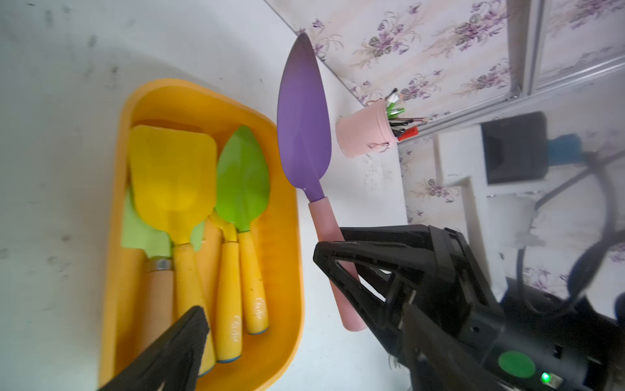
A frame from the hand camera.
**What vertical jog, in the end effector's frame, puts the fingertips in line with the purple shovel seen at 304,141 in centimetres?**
Up 4.6 centimetres

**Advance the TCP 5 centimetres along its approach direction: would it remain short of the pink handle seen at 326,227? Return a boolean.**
True

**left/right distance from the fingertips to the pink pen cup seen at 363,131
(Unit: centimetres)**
Right 11.4 centimetres

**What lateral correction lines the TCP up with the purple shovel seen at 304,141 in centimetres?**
Left 0.3 centimetres

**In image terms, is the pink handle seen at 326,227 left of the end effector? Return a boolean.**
False

